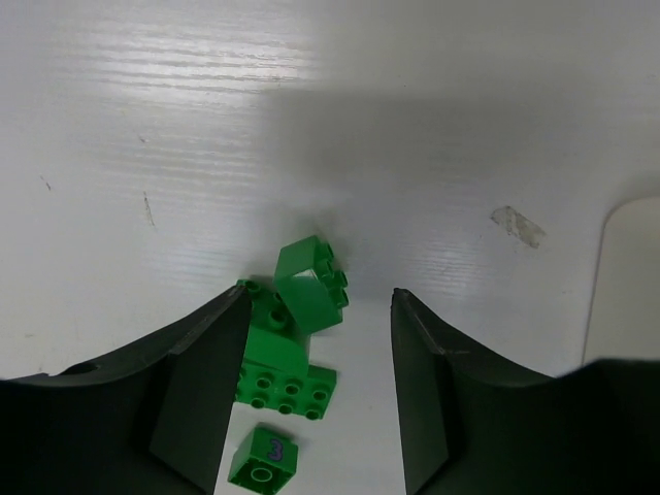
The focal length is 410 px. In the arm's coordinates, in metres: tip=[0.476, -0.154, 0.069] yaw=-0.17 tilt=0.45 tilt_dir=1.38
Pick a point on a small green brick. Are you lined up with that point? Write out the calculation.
Small green brick: pixel (310, 286)
Where the gripper would land: (315, 266)
Error right in the image ~ -0.002 m
Error up in the image ~ -0.006 m
Image right, in the arm's axes = (cos(yaw), sin(yaw)) = (cos(-0.17), sin(-0.17)) = (0.986, -0.169)
Image up, in the arm's axes = (-sin(yaw), cos(yaw)) = (0.169, 0.986)
Move = error right * image right + error up * image up = -0.002 * (0.986, -0.169) + (-0.006) * (0.169, 0.986) = (-0.003, -0.006) m
New position = tip + move = (0.476, -0.154) + (-0.003, -0.006) = (0.473, -0.160) m
Distance to move = sqrt((-0.003)**2 + (-0.006)**2) = 0.007 m
Lined up (within 0.02 m)? 0.007 < 0.02, so yes
